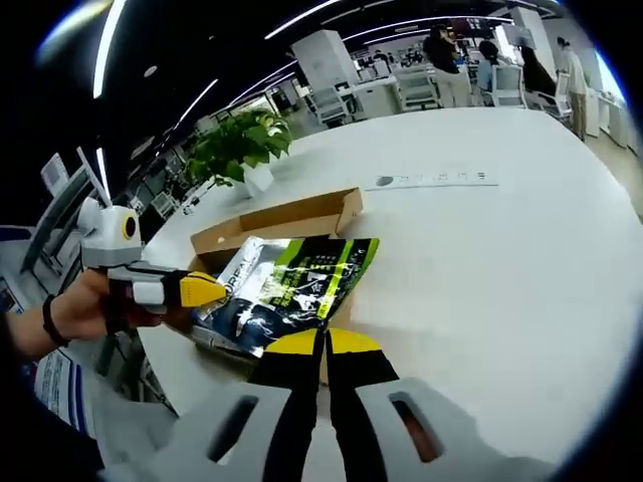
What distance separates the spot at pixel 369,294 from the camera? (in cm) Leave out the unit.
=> 26.0
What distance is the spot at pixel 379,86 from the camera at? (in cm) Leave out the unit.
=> 223.4
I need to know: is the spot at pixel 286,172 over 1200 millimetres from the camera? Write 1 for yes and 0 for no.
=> 0
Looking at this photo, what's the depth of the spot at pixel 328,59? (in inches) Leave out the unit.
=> 143.5
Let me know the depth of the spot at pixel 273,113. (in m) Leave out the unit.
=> 0.596
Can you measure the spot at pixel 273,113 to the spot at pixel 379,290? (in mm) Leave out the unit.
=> 625
